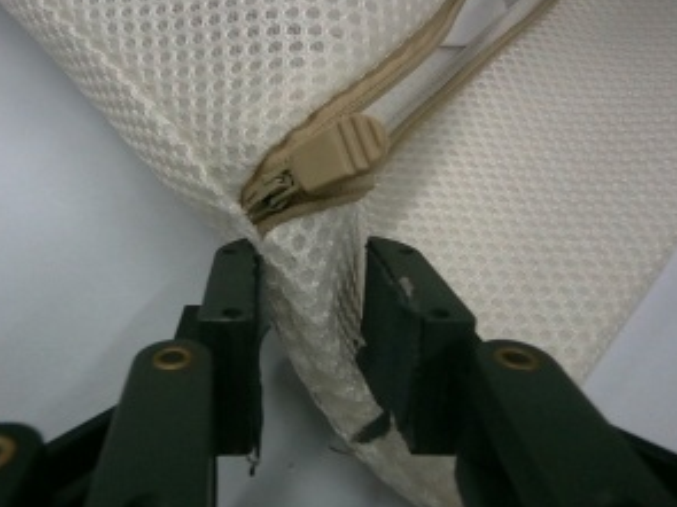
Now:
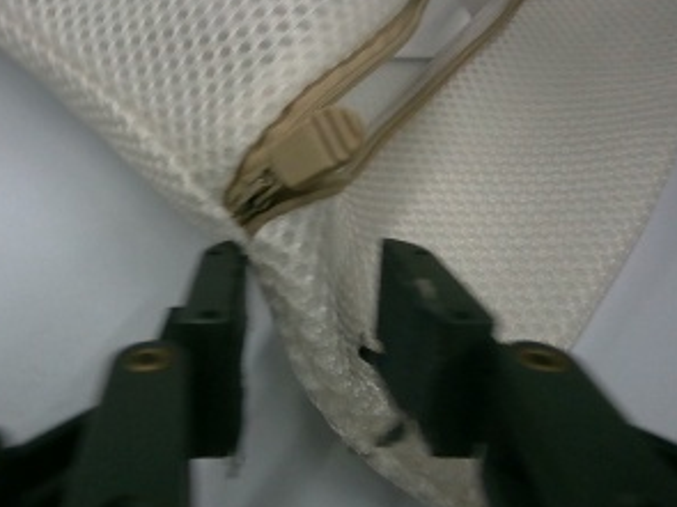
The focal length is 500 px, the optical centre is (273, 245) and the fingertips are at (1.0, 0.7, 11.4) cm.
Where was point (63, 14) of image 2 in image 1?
out of view
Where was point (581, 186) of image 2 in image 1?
[618, 189]
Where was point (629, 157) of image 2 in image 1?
[672, 160]
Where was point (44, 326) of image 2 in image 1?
[58, 316]
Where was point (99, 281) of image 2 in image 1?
[112, 269]
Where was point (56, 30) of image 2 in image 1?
[81, 5]
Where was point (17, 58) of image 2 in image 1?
[31, 28]
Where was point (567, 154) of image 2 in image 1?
[605, 153]
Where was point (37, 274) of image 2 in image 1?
[50, 260]
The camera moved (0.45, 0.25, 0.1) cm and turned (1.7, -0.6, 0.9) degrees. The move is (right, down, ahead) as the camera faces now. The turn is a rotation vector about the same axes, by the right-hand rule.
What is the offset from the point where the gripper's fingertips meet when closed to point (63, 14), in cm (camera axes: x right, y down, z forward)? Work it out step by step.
Match in image 1: out of view, so can't triangulate
Estimated depth ~ 10.4 cm
Right of the camera = (x - centre x) * depth / focal length = (63 - 273) * 10.4 / 500 = -4.4 cm
Down from the camera = (y - centre y) * depth / focal length = (14 - 245) * 10.4 / 500 = -4.8 cm
Offset = (right, down, depth) - fingertips = (-4.4, -4.8, 10.4) - (1.0, 0.7, 11.4) = (-5.4, -5.5, -1.0) cm
If I closed now, would that point be between the fingertips? no
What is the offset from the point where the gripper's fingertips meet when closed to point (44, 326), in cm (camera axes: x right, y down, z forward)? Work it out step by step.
Match in image 1: (58, 316)
Lens distortion: small
With the camera's turn undone = (58, 316) rotated by (-1.7, 0.6, -0.9) degrees = (64, 334)
Disparity in x = 64 - 44 = 20 px
Pixels from centre = 64 - 273 = -209 px
Depth = (focal length * move right - pixels from centre * move ahead) / disparity = (500 * 0.45 - (-209) * 0.1) / 20 = (225 - (-20.9)) / 20 = 245.9 / 20 = 12.3 cm
Right of the camera = (x - centre x) * depth / focal length = (44 - 273) * 12.3 / 500 = -5.6 cm
Down from the camera = (y - centre y) * depth / focal length = (326 - 245) * 12.3 / 500 = 2.0 cm
Offset = (right, down, depth) - fingertips = (-5.6, 2.0, 12.3) - (1.0, 0.7, 11.4) = (-6.6, 1.3, 0.9) cm
If I closed now, would that point be between the fingertips? no
